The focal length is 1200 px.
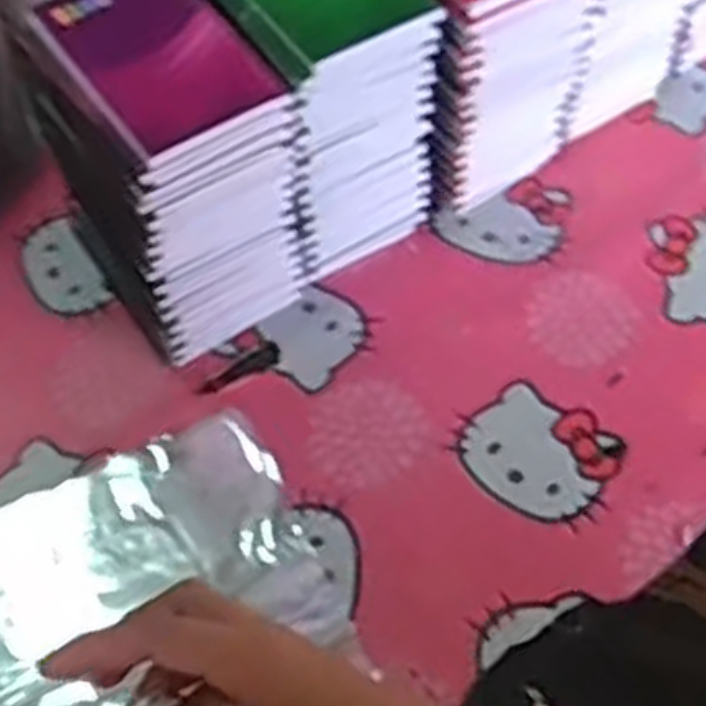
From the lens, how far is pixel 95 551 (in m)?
0.63

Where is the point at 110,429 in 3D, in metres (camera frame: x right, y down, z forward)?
(-0.135, 0.042, 0.671)

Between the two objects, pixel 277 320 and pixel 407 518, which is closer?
pixel 407 518

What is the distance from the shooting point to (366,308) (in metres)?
0.72

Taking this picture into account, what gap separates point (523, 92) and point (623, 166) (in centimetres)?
11.8

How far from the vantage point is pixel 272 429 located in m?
0.67

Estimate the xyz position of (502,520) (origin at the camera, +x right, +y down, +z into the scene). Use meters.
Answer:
(0.079, 0.088, 0.647)

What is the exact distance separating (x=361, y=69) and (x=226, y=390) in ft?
0.65

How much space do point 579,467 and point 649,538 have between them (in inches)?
2.07

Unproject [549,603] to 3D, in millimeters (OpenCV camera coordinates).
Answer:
(99, 126, 620)

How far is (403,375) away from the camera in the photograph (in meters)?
0.69

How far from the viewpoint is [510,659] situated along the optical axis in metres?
0.61

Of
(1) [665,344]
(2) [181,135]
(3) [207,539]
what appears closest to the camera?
(2) [181,135]

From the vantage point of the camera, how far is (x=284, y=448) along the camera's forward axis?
66.4cm

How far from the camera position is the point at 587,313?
719 millimetres

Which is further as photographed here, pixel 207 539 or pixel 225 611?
pixel 207 539

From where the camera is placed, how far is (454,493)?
0.66 meters

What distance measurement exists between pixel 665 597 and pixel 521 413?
0.407 ft

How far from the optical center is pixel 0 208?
75.2cm

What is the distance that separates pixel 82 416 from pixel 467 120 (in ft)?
0.91

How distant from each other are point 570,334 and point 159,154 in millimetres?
277

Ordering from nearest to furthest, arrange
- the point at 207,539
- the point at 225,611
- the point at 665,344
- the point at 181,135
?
the point at 225,611 → the point at 181,135 → the point at 207,539 → the point at 665,344

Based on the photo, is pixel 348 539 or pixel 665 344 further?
pixel 665 344
